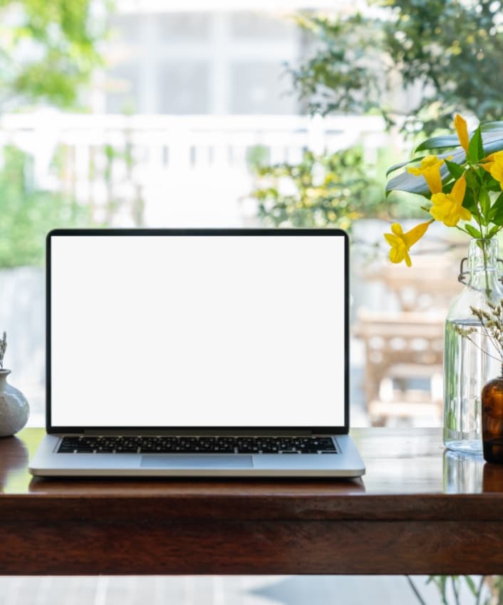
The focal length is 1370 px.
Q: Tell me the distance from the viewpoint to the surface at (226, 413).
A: It's roughly 1.415 m from the lens.
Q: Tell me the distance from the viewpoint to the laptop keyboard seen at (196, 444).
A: It's roughly 1.364 m from the lens.
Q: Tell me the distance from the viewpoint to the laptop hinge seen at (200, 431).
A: It's roughly 1.411 m from the lens.
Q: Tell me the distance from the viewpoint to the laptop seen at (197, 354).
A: It's roughly 1.422 m from the lens.
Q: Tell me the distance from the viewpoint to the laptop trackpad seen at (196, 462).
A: It's roughly 1.303 m from the lens.
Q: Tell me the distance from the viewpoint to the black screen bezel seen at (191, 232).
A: It's roughly 1.429 m from the lens.
